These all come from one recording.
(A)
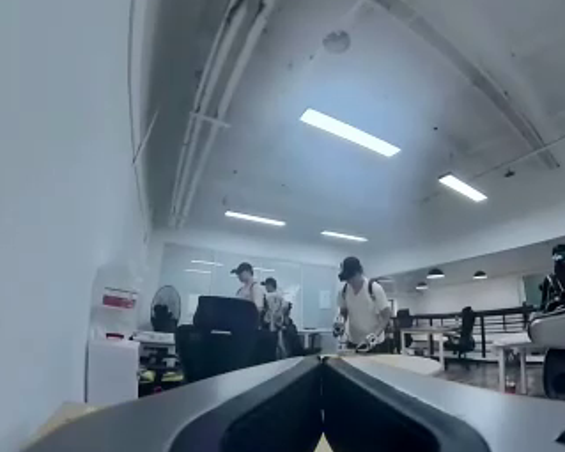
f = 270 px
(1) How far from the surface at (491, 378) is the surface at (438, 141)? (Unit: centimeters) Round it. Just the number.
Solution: 384
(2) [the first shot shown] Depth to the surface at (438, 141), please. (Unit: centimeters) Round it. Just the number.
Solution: 354
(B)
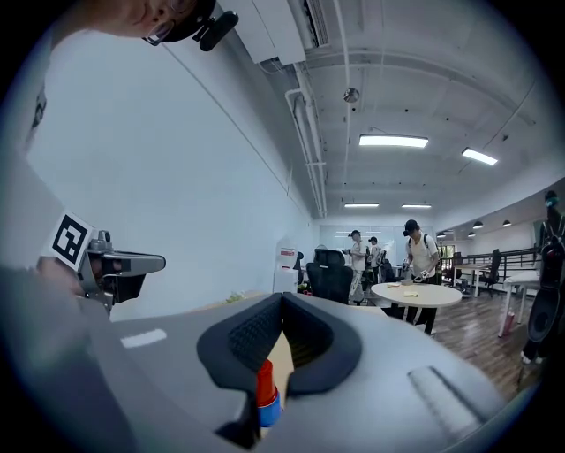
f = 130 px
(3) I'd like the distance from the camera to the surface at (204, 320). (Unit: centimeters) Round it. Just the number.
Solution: 6
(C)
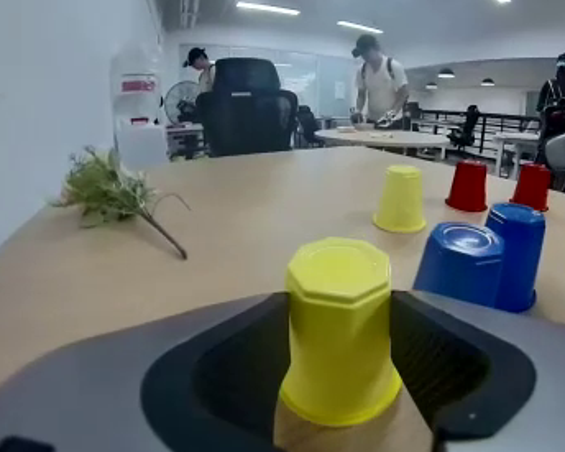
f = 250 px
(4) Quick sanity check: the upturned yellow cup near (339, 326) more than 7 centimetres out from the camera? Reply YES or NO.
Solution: YES
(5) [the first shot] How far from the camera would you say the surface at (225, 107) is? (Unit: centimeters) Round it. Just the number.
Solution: 224
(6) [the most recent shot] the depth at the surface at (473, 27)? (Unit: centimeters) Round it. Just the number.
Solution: 287
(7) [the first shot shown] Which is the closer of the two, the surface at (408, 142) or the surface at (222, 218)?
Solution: surface at (408, 142)
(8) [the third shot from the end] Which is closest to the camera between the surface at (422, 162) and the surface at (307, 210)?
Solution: surface at (422, 162)
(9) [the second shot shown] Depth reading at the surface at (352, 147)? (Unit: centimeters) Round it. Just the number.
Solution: 275
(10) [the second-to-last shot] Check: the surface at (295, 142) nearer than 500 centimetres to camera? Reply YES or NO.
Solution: YES
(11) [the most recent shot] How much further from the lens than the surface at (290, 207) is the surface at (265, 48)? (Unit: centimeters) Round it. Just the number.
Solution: 403
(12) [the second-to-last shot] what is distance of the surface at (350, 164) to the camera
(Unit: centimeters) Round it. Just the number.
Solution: 342
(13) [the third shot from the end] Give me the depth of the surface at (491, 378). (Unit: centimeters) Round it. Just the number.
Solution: 300
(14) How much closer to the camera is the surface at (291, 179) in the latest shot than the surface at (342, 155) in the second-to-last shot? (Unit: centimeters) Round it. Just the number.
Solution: 258
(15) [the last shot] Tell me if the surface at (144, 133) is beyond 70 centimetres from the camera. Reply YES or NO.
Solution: YES
